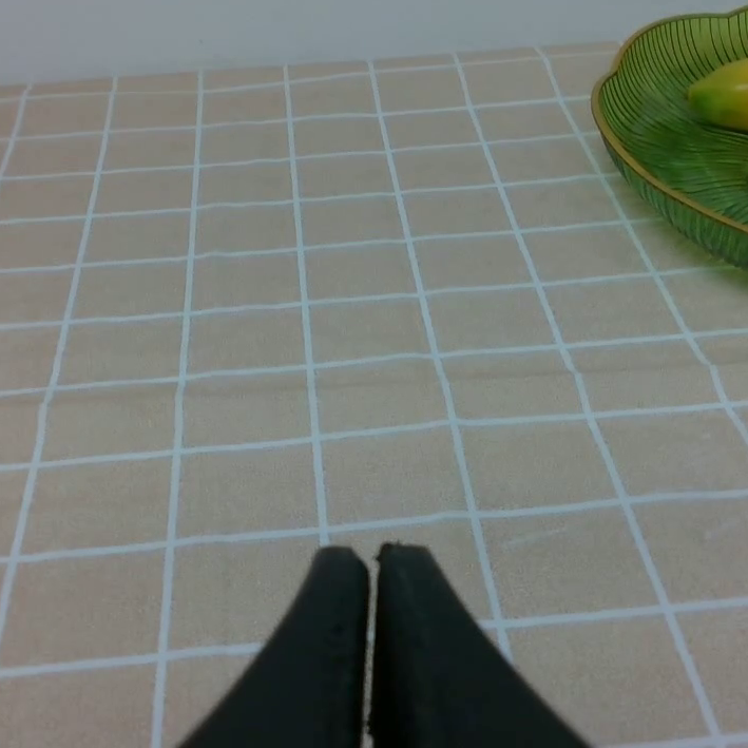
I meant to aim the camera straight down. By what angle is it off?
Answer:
About 49°.
